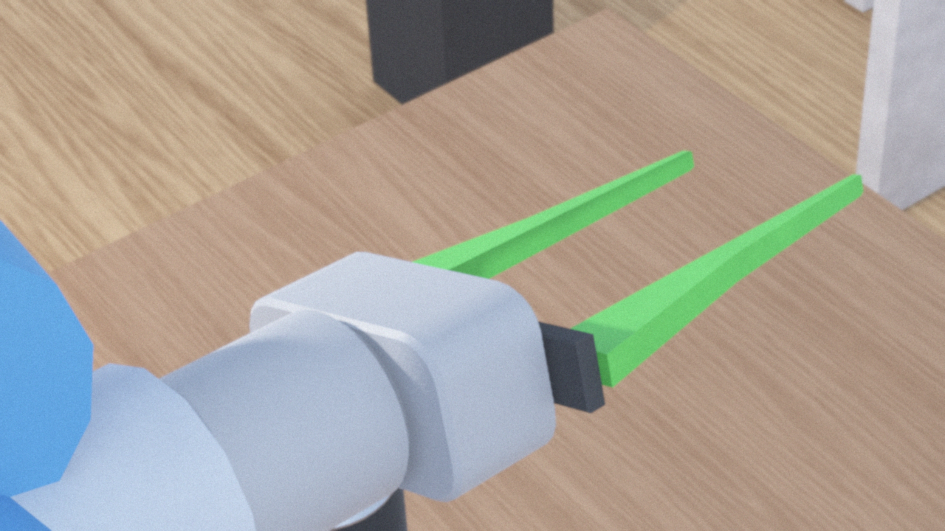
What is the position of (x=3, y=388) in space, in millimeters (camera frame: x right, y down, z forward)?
(-88, 23, 387)

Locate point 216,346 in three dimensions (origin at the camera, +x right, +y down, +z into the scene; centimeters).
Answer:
(-11.3, 3.6, 90.6)

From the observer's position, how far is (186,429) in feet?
1.40

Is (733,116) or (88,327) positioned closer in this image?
(88,327)

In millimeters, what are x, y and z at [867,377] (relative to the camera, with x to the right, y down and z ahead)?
(168, 48, 874)

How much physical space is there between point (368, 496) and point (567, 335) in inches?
2.30

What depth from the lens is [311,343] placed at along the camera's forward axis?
461mm

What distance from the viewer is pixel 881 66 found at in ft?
6.68

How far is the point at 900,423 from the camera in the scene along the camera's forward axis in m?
0.85

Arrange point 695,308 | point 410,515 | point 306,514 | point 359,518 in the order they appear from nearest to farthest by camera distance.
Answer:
point 306,514, point 695,308, point 359,518, point 410,515

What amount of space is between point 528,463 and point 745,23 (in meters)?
1.67

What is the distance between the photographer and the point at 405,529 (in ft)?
2.25

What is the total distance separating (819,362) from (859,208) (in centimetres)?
10.6

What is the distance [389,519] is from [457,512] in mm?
162

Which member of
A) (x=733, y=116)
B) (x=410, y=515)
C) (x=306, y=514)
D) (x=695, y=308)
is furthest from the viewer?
(x=733, y=116)

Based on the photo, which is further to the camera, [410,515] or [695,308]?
[410,515]

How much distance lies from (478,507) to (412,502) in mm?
27

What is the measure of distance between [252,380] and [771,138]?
1.937 feet

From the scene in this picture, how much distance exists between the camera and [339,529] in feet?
2.14

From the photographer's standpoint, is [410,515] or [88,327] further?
[88,327]

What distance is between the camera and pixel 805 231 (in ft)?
1.76

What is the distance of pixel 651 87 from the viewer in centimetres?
103.4

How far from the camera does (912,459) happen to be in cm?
83.8
